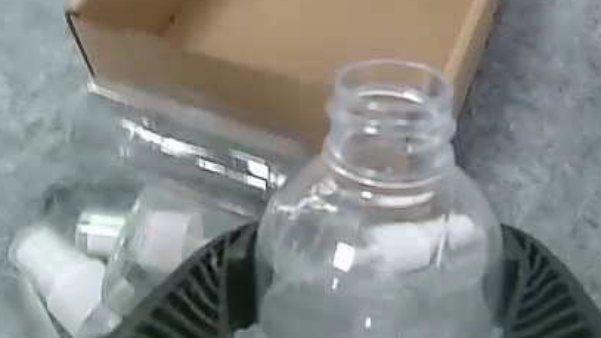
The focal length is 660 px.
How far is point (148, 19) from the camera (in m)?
0.31
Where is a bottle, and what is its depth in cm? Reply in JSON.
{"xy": [378, 244], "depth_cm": 10.4}
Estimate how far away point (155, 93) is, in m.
0.27
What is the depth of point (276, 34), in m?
0.32
